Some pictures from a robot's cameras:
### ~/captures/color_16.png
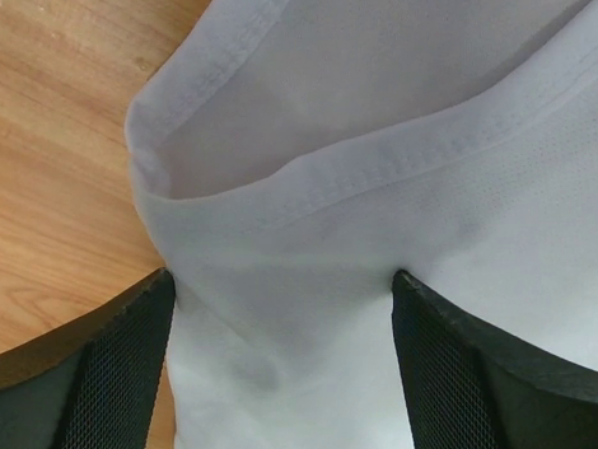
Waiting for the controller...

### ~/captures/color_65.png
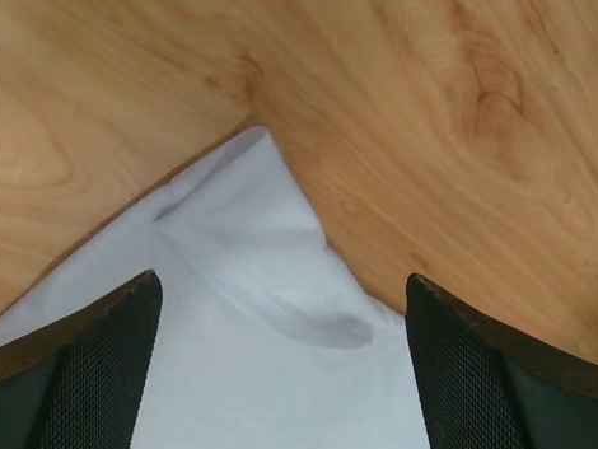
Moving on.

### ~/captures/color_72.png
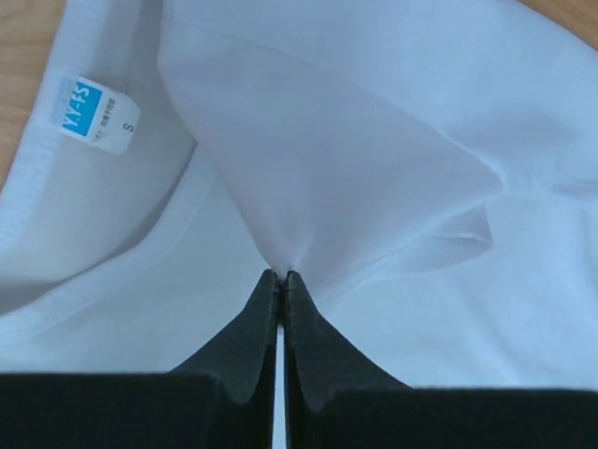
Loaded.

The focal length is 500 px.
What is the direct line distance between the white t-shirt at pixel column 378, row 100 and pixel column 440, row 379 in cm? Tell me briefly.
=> About 19.5 cm, straight-line.
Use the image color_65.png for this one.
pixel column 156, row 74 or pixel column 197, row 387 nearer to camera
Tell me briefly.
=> Looks like pixel column 156, row 74.
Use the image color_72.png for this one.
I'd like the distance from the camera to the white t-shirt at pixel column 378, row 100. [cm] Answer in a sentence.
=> I'd estimate 23.2 cm.
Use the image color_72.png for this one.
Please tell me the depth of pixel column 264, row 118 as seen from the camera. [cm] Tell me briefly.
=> Roughly 21.2 cm.
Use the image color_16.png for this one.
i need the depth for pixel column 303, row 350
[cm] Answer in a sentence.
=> I'd estimate 16.7 cm.
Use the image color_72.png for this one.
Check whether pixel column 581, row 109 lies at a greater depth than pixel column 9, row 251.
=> yes
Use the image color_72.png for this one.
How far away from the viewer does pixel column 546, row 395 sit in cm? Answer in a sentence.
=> I'd estimate 3.3 cm.
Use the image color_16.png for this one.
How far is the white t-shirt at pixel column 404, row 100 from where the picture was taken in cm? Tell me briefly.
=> Estimated at 11.4 cm.
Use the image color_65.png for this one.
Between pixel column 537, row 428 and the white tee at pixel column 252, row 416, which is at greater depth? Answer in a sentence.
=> The white tee at pixel column 252, row 416 is farther.
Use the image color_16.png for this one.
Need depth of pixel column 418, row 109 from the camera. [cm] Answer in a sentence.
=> Its depth is about 11.6 cm.
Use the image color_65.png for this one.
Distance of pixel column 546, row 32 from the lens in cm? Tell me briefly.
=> 31.9 cm from the camera.
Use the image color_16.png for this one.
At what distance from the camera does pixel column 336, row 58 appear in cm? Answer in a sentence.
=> It's roughly 10.8 cm from the lens.
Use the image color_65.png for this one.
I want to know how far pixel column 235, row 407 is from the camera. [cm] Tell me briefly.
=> 32.7 cm or so.
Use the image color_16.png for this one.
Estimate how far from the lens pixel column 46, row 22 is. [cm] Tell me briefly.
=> Depth: 10.5 cm.
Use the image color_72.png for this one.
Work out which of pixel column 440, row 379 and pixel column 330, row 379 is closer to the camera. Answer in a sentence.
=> It looks like pixel column 330, row 379 is nearer.
